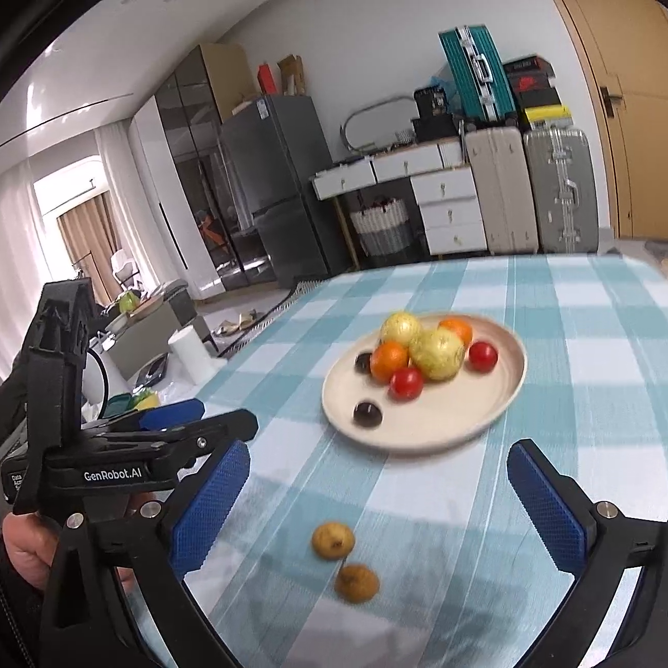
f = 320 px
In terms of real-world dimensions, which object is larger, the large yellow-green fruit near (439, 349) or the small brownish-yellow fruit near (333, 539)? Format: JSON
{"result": "large yellow-green fruit"}
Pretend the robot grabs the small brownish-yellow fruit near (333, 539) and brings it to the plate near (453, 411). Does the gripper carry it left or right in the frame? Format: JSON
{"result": "right"}
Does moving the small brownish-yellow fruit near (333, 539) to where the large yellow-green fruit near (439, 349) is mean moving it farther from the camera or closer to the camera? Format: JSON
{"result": "farther"}
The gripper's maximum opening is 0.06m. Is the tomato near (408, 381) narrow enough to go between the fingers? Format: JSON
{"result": true}
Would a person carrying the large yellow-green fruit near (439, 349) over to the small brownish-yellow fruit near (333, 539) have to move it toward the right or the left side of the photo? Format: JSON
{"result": "left"}
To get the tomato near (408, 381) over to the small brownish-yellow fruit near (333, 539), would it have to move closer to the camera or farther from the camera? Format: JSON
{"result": "closer"}
